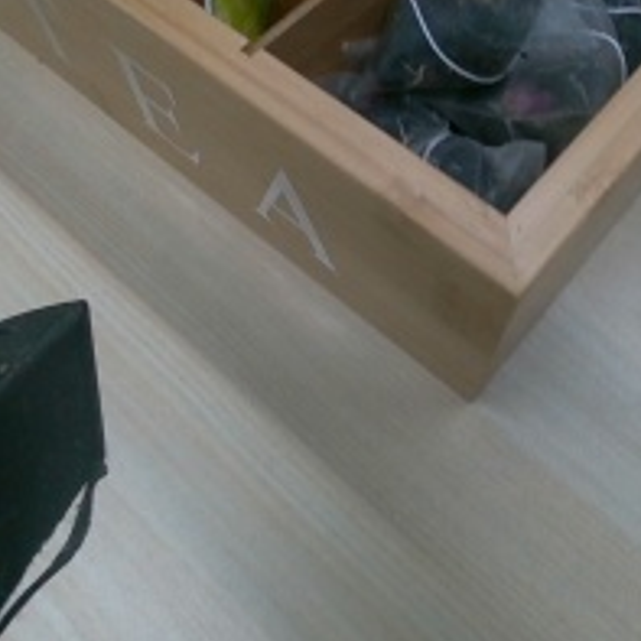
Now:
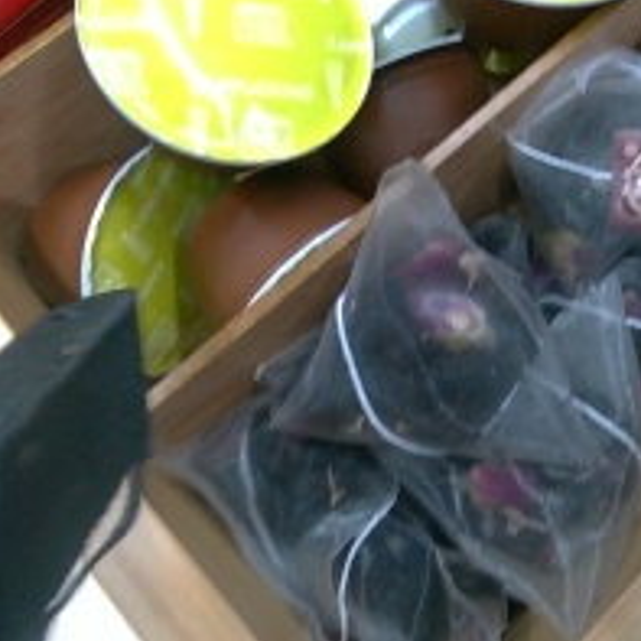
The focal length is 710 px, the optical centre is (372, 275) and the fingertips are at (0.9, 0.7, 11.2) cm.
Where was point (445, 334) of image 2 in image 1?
out of view
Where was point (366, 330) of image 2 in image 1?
out of view
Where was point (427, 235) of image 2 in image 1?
out of view
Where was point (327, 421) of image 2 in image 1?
[396, 81]
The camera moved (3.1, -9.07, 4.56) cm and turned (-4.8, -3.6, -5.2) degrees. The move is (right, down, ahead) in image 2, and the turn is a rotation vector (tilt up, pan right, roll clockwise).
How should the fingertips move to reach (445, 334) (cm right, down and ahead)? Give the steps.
In image 1: out of view, so can't triangulate
Depth by eye ≈ 11.8 cm
Right of the camera = (x − centre x) × depth / focal length = (445 − 372) × 11.8 / 710 = 1.2 cm
Down from the camera = (y − centre y) × depth / focal length = (334 − 275) × 11.8 / 710 = 1.0 cm
Offset = (right, down, depth) − fingertips = (1.2, 1.0, 11.8) − (0.9, 0.7, 11.2) = (0.3, 0.3, 0.6) cm
Between the fingers? yes
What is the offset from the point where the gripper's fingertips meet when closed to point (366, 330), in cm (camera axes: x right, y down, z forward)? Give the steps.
In image 1: out of view, so can't triangulate
Depth by eye ≈ 12.0 cm
Right of the camera = (x − centre x) × depth / focal length = (366 − 372) × 12.0 / 710 = -0.1 cm
Down from the camera = (y − centre y) × depth / focal length = (330 − 275) × 12.0 / 710 = 0.9 cm
Offset = (right, down, depth) − fingertips = (-0.1, 0.9, 12.0) − (0.9, 0.7, 11.2) = (-1.0, 0.2, 0.8) cm
Between the fingers? maybe
